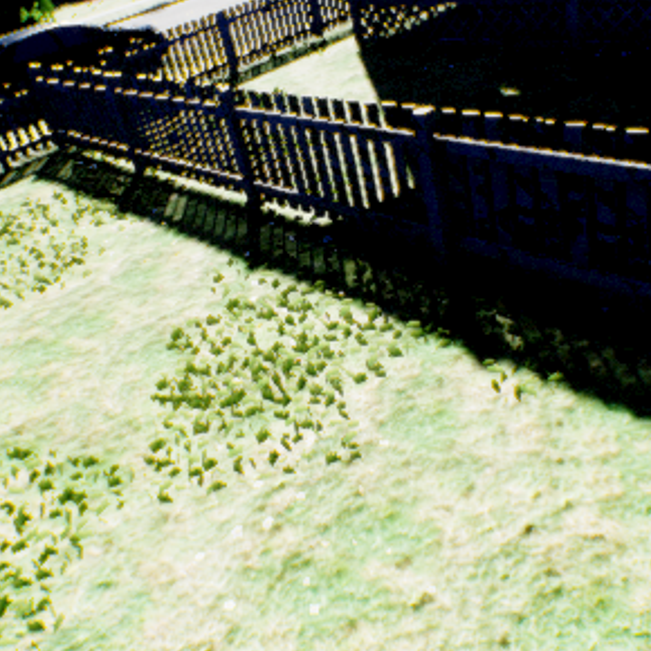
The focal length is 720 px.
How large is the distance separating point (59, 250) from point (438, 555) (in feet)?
21.0

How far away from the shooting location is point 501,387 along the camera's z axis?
5180mm

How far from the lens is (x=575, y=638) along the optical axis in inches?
145

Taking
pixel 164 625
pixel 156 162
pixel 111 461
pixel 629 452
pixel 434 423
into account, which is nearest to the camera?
pixel 164 625

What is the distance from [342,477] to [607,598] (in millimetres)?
1679

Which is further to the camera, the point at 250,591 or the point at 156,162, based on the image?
the point at 156,162

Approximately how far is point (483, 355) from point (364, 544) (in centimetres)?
180

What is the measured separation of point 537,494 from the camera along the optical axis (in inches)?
173

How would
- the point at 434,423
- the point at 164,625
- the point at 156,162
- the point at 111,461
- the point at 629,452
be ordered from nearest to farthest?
the point at 164,625 → the point at 629,452 → the point at 434,423 → the point at 111,461 → the point at 156,162

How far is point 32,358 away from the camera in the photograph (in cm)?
682

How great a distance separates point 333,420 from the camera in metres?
5.18

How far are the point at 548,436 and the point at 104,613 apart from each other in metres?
2.86

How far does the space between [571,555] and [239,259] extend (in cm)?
461

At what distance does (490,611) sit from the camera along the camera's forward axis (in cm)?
389

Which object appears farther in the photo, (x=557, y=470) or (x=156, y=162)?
(x=156, y=162)

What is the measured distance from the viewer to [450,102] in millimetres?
10272

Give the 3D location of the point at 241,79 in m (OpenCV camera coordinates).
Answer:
(-1.70, -4.99, 13.85)

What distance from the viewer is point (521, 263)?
5.95 m

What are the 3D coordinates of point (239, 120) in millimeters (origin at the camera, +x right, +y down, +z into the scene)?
(-991, -2379, 7945)

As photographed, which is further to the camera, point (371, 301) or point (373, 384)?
point (371, 301)

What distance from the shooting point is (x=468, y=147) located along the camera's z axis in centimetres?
566

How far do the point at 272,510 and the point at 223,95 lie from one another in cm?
485

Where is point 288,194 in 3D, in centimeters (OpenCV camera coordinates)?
(-42, -151, 794)
